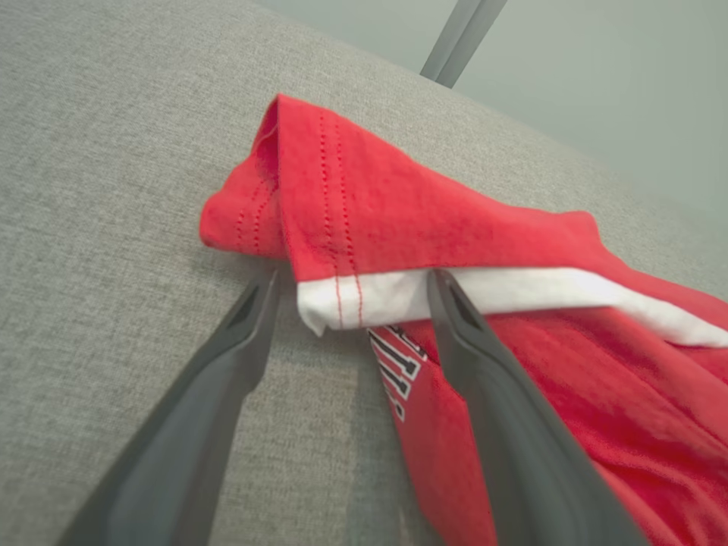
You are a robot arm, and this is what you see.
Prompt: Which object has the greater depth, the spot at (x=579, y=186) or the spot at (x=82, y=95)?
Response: the spot at (x=579, y=186)

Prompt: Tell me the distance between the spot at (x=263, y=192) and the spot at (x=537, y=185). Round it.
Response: 21 centimeters

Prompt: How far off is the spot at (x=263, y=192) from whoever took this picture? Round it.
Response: 11 centimeters

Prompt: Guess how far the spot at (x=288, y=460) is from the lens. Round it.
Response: 10 centimeters

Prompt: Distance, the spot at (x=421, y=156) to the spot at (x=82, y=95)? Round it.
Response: 17 centimeters

